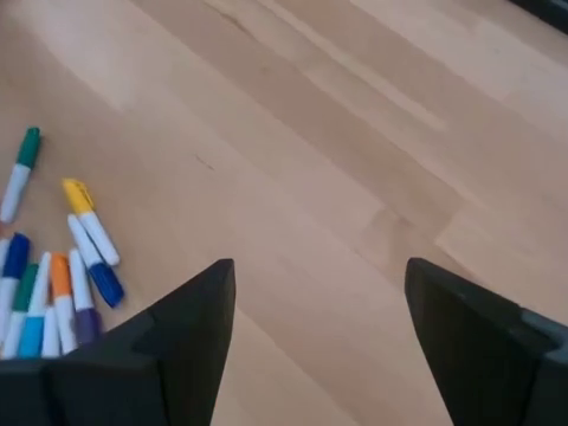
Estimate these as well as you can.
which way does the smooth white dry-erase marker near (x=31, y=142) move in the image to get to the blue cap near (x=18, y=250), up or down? down
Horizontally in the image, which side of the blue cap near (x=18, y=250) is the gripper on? right
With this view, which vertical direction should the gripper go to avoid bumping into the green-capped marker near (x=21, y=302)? up
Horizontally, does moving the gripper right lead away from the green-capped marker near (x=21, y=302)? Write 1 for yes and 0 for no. 1
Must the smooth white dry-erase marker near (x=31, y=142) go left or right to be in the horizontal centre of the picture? right
